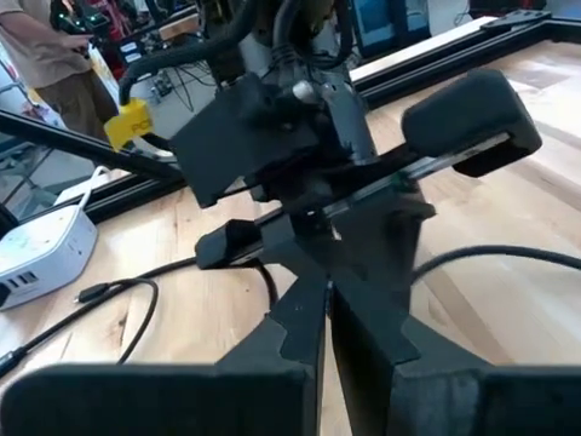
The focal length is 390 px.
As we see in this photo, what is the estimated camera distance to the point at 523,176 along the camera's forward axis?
29.8 centimetres

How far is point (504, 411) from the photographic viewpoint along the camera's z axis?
35 mm

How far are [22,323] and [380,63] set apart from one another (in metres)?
0.566

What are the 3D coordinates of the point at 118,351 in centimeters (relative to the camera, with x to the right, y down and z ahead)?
(-12.9, 10.0, 29.3)

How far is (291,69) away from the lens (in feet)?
0.523

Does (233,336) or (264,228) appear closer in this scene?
(264,228)

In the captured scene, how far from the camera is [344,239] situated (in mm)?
183

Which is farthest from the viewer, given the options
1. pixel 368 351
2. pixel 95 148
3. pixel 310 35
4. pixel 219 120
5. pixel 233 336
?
pixel 95 148

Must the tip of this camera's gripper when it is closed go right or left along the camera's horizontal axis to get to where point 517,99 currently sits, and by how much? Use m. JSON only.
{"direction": "right", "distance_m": 0.070}

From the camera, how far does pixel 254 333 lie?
68 millimetres

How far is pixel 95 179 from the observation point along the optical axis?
58.0 cm

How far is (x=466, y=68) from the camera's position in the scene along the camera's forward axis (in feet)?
1.598

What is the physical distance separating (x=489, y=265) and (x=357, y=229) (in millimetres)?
116

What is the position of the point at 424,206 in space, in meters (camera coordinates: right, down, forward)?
(0.065, -0.006, 0.189)

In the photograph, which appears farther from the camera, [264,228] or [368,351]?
[264,228]

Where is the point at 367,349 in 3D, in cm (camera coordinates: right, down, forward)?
(1.4, 2.4, 7.1)

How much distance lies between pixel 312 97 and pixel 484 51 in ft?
1.417

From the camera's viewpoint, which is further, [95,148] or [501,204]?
[95,148]

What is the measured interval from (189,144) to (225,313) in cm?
16.1

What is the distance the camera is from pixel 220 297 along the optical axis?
30.4 centimetres

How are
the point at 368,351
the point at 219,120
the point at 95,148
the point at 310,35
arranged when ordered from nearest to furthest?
1. the point at 368,351
2. the point at 219,120
3. the point at 310,35
4. the point at 95,148

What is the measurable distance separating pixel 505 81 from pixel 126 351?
28.7 cm

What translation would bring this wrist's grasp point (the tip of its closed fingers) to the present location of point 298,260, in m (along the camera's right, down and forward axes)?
(-0.007, 0.003, 0.083)

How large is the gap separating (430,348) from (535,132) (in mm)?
134

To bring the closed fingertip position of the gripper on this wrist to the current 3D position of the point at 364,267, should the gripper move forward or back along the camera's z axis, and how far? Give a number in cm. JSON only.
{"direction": "forward", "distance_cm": 7.4}

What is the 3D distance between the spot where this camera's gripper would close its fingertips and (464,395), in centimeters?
6.9

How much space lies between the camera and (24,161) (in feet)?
7.698
